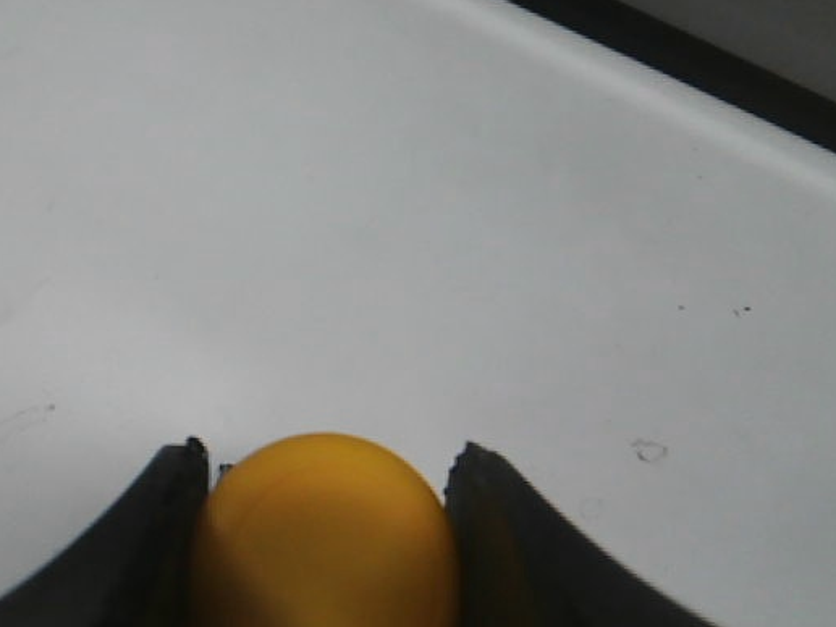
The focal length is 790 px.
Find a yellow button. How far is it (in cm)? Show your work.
Location: (324, 574)
Edges: (191, 587), (456, 587)
Span in the image = 456 - 191 = 265 px
True span ~ 3.6 cm
Depth = focal length * true span / span in the image = 790 * 3.6 / 265 = 10.7 cm
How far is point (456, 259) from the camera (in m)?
0.22
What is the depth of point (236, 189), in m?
0.21
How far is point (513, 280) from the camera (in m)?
0.22
